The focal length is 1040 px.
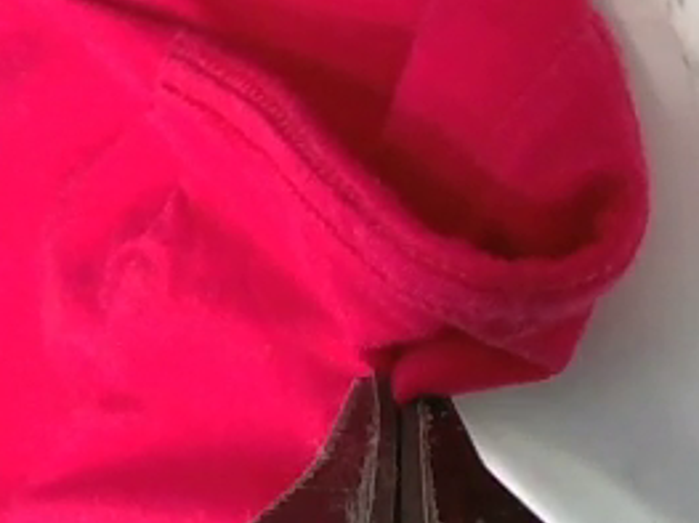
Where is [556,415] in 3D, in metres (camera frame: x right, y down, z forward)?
(0.029, 0.021, 0.141)

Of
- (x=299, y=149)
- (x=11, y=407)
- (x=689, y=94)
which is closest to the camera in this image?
(x=689, y=94)

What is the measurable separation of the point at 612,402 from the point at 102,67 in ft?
0.355

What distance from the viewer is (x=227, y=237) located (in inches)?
6.63

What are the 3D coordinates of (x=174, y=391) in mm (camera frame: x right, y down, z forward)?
(-30, 23, 184)

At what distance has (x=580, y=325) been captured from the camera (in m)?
0.133

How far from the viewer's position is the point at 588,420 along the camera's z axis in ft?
0.452

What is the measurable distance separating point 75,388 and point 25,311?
21 mm

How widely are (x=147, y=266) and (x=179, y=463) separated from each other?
36mm

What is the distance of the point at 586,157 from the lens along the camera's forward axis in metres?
0.127

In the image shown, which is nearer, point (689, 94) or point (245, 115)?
point (689, 94)

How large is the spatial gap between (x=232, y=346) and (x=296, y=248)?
0.022 meters

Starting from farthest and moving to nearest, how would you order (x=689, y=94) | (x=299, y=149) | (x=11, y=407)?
(x=11, y=407)
(x=299, y=149)
(x=689, y=94)

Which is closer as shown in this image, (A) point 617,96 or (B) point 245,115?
(A) point 617,96

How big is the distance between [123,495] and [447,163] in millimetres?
99

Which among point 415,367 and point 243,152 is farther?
point 243,152

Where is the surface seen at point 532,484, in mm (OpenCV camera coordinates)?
(26, 32, 146)

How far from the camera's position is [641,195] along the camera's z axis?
0.123 metres

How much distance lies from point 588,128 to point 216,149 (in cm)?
6.3

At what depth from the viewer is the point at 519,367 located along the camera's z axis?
0.449 feet

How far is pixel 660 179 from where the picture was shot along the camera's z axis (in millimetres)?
124

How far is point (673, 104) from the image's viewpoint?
0.121m

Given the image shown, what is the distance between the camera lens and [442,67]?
138 millimetres
